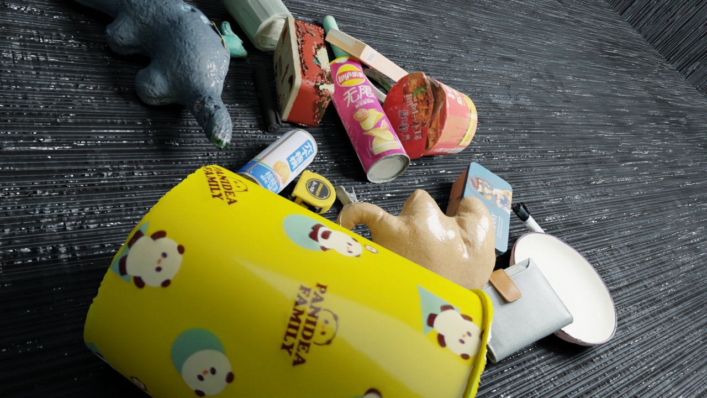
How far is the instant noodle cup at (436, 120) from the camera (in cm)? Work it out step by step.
Opposite edges: (384, 111), (477, 112)
True size across the line of sight ≈ 15.3 cm
Size in pixels = √((477 − 384)² + (112 − 111)²) = 93 px
Focal length ≈ 510 px
Distance from the camera = focal length × true size ÷ size in pixels = 510 × 15.3 ÷ 93 = 83.9 cm
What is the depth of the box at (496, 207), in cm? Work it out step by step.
Opposite edges: (452, 186), (509, 233)
True size across the line of sight ≈ 11.4 cm
Size in pixels = √((509 − 452)² + (233 − 186)²) = 74 px
Distance from the camera = focal length × true size ÷ size in pixels = 510 × 11.4 ÷ 74 = 78.6 cm
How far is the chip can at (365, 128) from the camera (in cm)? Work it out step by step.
Opposite edges: (334, 59), (394, 179)
True size across the line of sight ≈ 21.1 cm
Size in pixels = √((394 − 334)² + (179 − 59)²) = 134 px
Distance from the camera = focal length × true size ÷ size in pixels = 510 × 21.1 ÷ 134 = 80.3 cm
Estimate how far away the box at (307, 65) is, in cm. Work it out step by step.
Opposite edges: (298, 20), (308, 126)
True size across the line of sight ≈ 16.5 cm
Size in pixels = √((308 − 298)² + (126 − 20)²) = 106 px
Distance from the camera = focal length × true size ÷ size in pixels = 510 × 16.5 ÷ 106 = 79.4 cm
